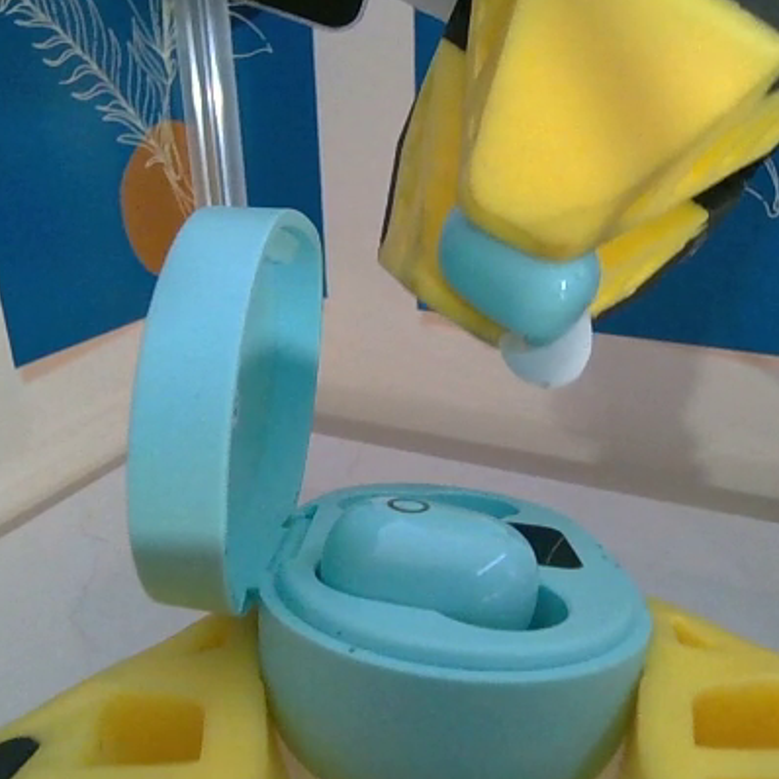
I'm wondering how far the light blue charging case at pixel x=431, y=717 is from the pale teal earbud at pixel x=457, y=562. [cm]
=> 1.4cm
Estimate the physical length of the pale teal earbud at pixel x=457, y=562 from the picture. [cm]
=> 2.0cm
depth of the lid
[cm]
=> 5.9cm
